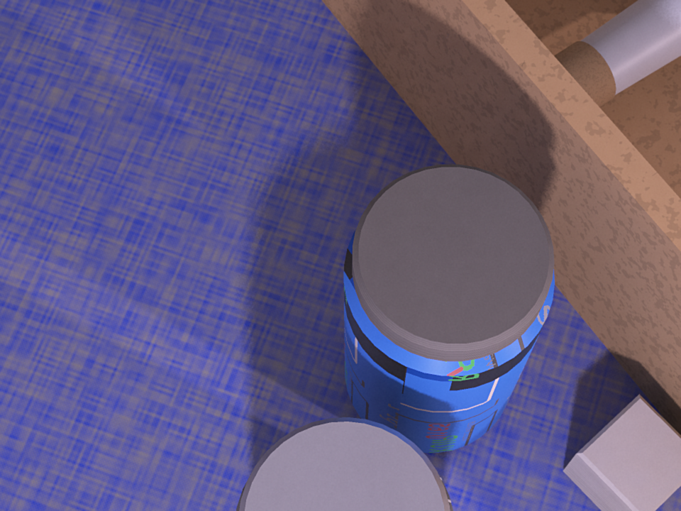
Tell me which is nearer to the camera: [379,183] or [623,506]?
[623,506]

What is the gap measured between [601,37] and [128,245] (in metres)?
0.230

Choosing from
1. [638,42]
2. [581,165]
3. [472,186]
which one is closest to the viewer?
[472,186]

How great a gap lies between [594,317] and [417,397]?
4.96 inches

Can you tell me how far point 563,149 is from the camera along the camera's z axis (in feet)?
1.518

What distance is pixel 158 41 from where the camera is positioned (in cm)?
59.9

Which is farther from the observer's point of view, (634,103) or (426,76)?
(634,103)

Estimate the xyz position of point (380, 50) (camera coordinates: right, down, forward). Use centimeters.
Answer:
(1.9, -9.6, 57.5)

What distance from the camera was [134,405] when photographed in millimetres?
531

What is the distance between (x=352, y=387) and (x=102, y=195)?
0.514ft

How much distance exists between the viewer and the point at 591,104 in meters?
0.449

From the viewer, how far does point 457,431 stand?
0.486 m

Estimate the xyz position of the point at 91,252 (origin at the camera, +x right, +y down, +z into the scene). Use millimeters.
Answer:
(-113, -1, 558)

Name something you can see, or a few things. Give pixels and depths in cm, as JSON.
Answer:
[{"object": "jar", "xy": [444, 302], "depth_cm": 39.9}]

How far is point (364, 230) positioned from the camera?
1.341 ft

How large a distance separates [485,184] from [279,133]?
186mm

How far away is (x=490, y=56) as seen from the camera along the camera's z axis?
472mm

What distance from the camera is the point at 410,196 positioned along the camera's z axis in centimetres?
41.3
